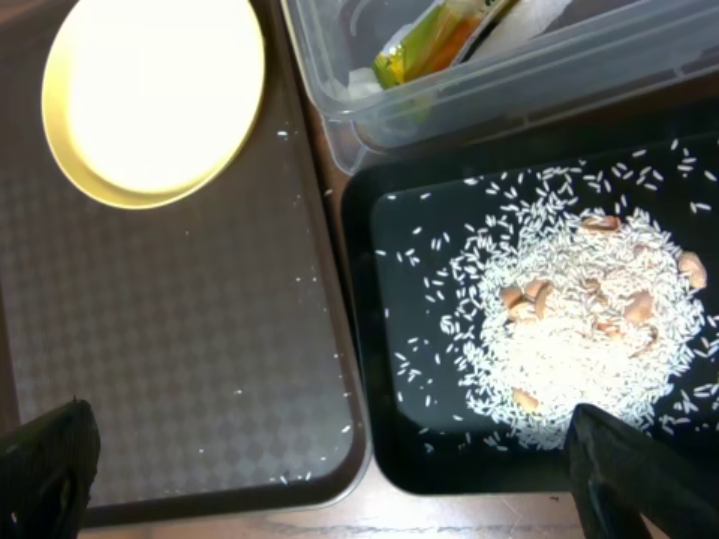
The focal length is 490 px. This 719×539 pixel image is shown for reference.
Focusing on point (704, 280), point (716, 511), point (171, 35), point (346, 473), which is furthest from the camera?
point (171, 35)

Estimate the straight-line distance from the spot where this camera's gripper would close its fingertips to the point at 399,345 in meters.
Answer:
0.220

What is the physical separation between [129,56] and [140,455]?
0.303m

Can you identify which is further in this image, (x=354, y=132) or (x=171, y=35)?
(x=171, y=35)

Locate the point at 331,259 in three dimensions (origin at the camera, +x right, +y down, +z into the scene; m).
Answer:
(-0.019, -0.006, 0.321)

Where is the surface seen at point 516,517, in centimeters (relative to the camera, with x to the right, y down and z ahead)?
(9.2, 14.7, 29.4)

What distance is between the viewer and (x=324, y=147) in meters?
0.328

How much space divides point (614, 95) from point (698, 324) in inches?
5.34

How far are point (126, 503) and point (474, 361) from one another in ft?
0.897

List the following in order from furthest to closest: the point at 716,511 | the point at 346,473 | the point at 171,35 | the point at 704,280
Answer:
the point at 171,35 → the point at 346,473 → the point at 704,280 → the point at 716,511

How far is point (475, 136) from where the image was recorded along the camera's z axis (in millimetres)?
300

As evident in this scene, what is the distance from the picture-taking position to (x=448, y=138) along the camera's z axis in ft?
0.989

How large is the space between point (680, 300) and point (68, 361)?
417 mm

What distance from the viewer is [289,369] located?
0.326 m

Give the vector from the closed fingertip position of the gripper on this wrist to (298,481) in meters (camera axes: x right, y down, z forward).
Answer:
(-0.034, 0.107, 0.227)

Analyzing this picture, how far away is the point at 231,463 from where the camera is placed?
332 millimetres

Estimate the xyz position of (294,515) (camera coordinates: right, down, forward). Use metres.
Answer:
(-0.044, 0.165, 0.322)

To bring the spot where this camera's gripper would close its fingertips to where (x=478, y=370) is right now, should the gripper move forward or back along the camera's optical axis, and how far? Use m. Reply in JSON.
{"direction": "forward", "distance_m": 0.206}

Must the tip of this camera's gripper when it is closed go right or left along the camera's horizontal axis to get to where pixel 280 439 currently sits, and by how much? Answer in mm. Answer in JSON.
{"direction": "left", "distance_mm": 46}

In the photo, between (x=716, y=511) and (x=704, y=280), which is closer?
(x=716, y=511)

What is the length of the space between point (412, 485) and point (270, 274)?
161 millimetres

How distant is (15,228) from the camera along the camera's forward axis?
0.380m

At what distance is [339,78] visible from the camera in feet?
0.841

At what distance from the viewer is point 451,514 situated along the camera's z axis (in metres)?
0.301

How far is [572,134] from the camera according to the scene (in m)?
0.291

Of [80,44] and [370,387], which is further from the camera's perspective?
[80,44]

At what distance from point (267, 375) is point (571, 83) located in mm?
255
